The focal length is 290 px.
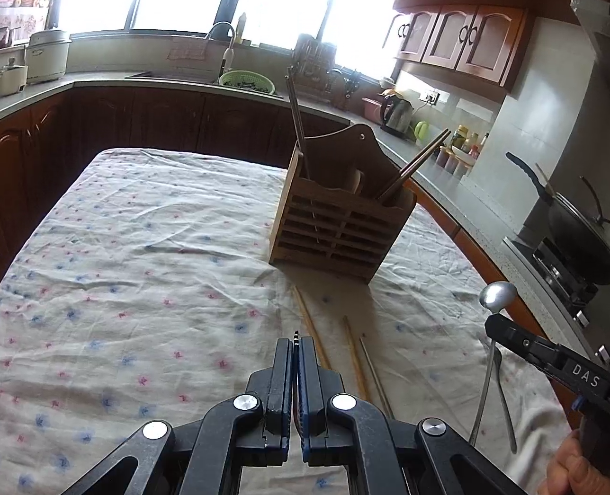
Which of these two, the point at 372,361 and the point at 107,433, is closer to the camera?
the point at 107,433

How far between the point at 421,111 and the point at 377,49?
0.56 m

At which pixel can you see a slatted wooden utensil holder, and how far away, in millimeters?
(343, 225), 335 millimeters

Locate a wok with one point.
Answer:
(580,239)

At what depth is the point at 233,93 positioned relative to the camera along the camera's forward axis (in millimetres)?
1188

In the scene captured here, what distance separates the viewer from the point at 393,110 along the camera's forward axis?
57.10 inches

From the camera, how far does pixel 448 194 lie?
0.80 metres

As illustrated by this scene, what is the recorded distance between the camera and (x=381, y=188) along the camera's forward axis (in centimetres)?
37.1

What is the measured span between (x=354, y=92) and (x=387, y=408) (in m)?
1.88

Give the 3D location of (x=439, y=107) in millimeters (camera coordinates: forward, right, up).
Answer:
(1508, 825, 870)

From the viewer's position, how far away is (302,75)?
60.22 inches

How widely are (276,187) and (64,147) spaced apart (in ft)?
4.23

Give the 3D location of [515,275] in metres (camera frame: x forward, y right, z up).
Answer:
(0.513, 0.460, -0.049)

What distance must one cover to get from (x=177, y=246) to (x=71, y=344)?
17.2cm

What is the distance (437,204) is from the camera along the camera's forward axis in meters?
0.80

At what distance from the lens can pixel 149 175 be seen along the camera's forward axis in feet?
1.44

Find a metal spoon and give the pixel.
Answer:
[497, 295]

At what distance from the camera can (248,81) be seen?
1446 mm

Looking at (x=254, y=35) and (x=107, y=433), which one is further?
(x=254, y=35)

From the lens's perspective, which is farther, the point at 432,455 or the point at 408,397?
the point at 408,397
